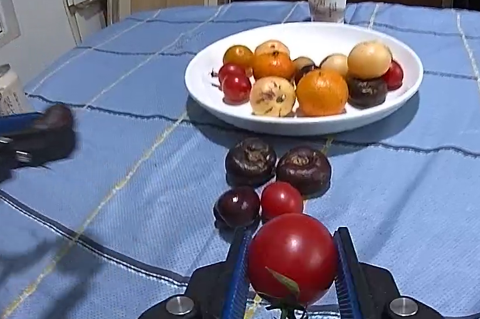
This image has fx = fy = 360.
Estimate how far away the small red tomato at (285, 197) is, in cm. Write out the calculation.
Physical size ≈ 2.7 cm
Opposite edges: (261, 204), (300, 193)
Size in the image = √((300 - 261)² + (204 - 193)²) = 41 px
Distance = focal length × physical size / size in the image = 360 × 2.7 / 41 = 23.7 cm
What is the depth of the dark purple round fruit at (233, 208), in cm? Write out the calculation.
Physical size ≈ 3.3 cm
Opposite edges: (214, 215), (260, 201)
Size in the image = √((260 - 214)² + (215 - 201)²) = 48 px
Distance = focal length × physical size / size in the image = 360 × 3.3 / 48 = 24.8 cm
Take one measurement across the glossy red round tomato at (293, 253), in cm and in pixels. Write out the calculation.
Physical size ≈ 2.9 cm
Opposite edges: (284, 300), (301, 212)
Size in the image = √((301 - 284)² + (300 - 212)²) = 90 px
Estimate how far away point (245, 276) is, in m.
0.11
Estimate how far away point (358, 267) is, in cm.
9.7
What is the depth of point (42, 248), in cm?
22.8
